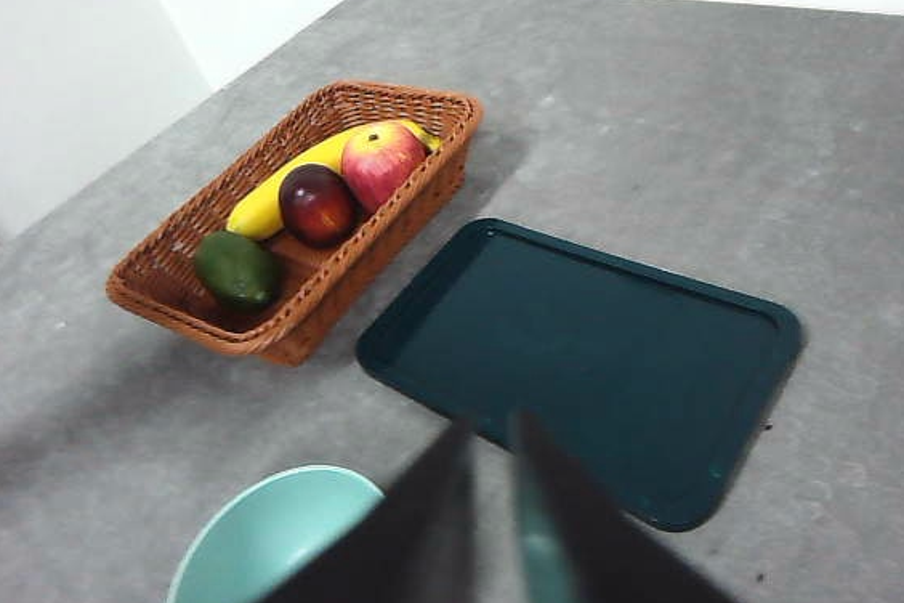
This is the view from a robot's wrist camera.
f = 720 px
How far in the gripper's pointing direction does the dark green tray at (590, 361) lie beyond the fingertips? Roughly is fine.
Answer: approx. 31 cm
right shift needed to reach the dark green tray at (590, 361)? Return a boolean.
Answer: true
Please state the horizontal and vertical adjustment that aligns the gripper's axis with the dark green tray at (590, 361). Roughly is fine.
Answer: 6 cm right, 16 cm down
